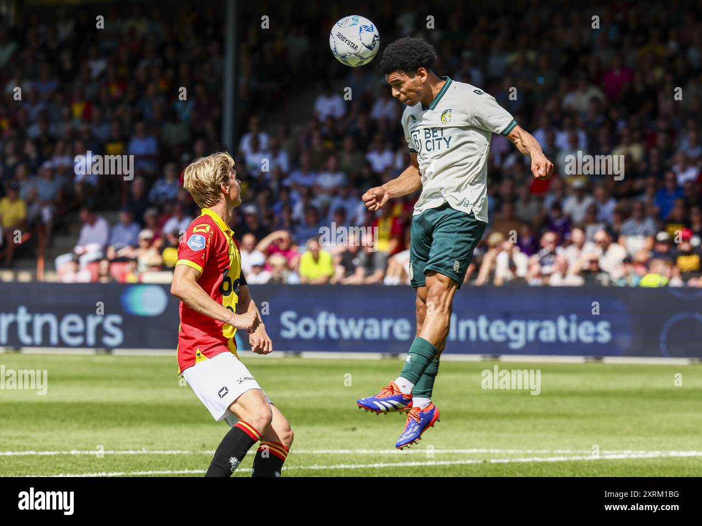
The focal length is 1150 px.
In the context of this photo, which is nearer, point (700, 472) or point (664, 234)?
point (700, 472)

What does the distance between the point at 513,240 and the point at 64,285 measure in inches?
307

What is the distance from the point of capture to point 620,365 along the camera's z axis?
18.7 meters

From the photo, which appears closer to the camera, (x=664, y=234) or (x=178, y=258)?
(x=178, y=258)

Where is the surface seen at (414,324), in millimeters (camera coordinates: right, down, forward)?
(1042, 1011, 18784)

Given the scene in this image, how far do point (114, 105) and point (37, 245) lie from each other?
4.32m

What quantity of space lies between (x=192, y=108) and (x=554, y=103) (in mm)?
8435

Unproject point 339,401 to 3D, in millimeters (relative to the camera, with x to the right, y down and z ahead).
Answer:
(-146, 1744, 14492)

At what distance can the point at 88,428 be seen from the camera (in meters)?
12.0

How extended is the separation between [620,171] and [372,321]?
5.81m

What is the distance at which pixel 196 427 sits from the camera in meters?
12.4

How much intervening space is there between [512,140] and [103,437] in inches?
221

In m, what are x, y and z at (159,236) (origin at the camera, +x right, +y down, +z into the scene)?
(-3.70, -0.52, 22.23)

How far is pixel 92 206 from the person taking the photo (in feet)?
83.3

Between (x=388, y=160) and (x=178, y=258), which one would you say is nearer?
(x=178, y=258)

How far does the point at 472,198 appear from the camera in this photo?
7.98 m

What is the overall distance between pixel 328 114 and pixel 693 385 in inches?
447

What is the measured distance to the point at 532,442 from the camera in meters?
11.4

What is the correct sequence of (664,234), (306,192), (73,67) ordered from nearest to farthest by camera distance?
(664,234), (306,192), (73,67)

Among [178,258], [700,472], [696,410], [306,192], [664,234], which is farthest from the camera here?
[306,192]

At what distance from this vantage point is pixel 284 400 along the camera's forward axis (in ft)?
47.4

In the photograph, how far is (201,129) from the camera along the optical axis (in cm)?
2590

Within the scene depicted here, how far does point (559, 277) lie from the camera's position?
761 inches
